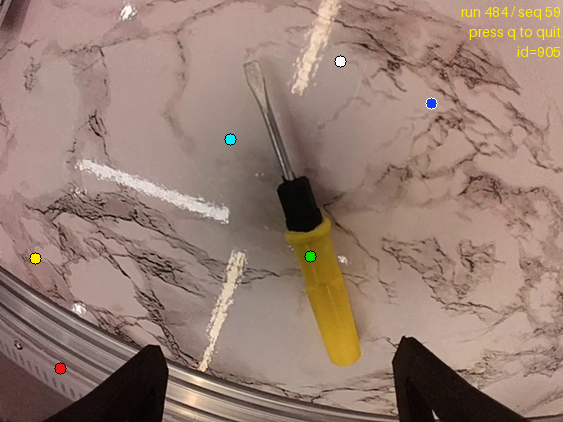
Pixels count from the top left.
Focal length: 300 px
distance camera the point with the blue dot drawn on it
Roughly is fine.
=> 4 in
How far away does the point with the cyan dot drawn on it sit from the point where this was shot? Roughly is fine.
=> 5 in
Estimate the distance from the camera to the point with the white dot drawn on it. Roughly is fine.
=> 4 in
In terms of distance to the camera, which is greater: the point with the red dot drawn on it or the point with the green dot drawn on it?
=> the point with the red dot drawn on it
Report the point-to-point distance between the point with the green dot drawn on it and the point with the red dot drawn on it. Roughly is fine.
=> 10 in
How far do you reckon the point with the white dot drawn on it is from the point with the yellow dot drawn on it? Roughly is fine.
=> 8 in
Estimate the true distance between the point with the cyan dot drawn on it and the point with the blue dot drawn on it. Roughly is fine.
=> 3 in
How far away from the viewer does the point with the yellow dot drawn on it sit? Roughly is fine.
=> 6 in
